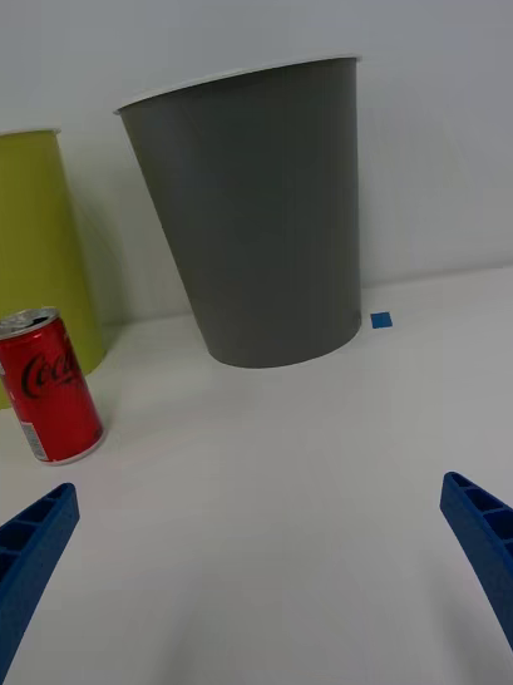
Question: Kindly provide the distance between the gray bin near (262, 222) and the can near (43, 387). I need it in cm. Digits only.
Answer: 19.6

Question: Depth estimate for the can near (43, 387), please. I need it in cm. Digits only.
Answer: 32.8

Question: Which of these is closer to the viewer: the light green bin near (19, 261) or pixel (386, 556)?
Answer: pixel (386, 556)

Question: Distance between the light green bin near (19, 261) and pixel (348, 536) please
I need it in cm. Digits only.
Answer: 34.8

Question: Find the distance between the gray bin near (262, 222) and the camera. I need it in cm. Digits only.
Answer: 37.5

